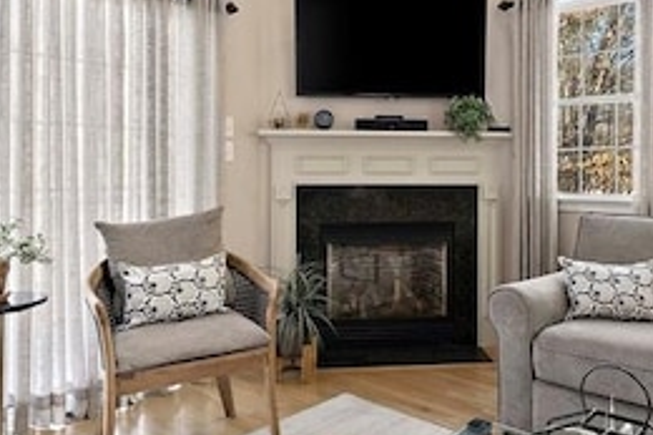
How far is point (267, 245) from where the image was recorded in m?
4.04

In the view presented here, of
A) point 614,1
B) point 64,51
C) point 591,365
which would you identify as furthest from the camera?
point 614,1

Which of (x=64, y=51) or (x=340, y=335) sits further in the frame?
(x=340, y=335)

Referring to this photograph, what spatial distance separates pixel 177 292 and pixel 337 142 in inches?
58.8

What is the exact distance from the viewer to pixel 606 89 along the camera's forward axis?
3.75 m

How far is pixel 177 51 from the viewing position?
353 cm

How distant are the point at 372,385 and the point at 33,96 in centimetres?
222

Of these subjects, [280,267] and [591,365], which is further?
[280,267]

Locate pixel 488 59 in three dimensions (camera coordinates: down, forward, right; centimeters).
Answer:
(-108, 405, 112)

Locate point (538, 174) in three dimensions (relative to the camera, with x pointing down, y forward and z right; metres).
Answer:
(-0.29, 3.91, 1.40)

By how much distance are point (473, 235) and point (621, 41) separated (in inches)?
60.9

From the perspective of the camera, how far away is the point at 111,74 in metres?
3.28

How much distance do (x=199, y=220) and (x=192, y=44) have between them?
1.08 metres

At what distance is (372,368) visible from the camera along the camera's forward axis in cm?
382

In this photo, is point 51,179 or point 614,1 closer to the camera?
point 51,179

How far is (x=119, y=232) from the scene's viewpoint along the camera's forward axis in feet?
9.80

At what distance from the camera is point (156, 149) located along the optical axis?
11.4 ft

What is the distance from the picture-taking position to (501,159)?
4.04 m

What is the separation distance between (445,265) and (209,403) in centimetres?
163

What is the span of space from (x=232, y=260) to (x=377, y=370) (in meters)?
1.23

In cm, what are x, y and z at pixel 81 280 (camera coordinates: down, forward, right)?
(28, 324, -114)

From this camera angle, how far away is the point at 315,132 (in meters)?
3.80

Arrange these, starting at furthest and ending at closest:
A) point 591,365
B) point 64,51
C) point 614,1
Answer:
point 614,1, point 64,51, point 591,365
